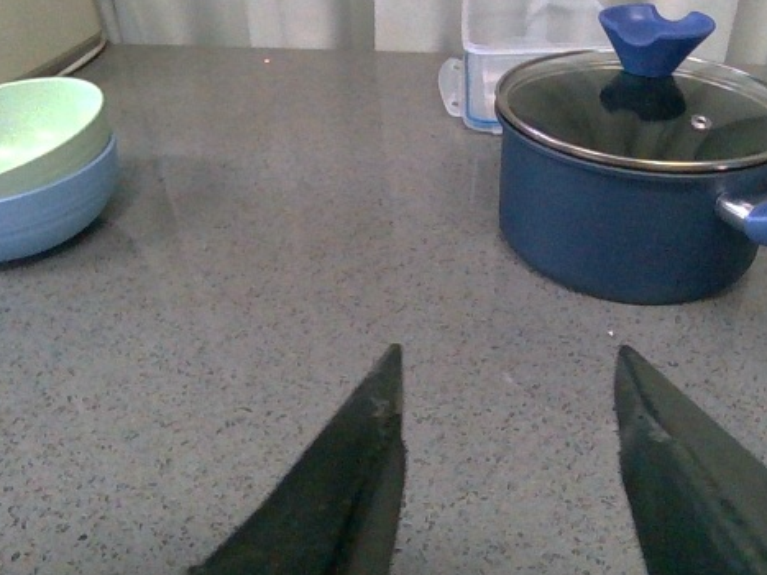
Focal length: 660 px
How far must I translate sideways so my jaws align with the blue bowl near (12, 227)? -> Should be 9.4 inches left.
Could you estimate how far the blue bowl is from the camera? -> Its depth is about 13.6 inches.
